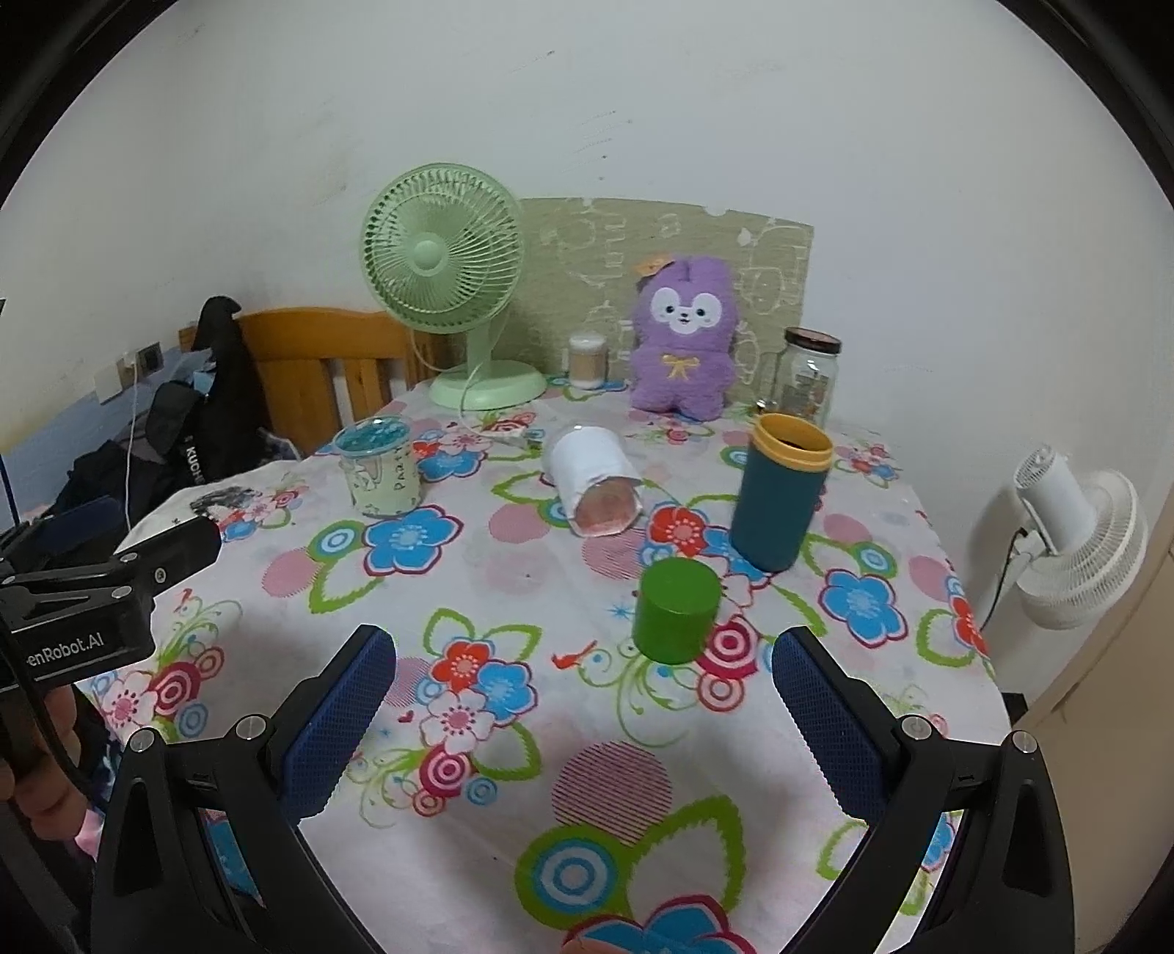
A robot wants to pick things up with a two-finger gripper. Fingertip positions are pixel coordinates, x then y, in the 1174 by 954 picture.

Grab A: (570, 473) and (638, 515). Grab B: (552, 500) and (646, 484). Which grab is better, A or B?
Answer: B

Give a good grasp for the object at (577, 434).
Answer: [[546, 489], [649, 483]]

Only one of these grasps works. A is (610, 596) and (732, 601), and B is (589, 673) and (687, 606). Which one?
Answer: A

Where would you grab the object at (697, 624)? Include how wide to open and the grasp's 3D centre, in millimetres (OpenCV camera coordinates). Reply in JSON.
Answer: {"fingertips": [[619, 606], [727, 630]], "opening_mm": 71, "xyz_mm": [56, 74, 274]}

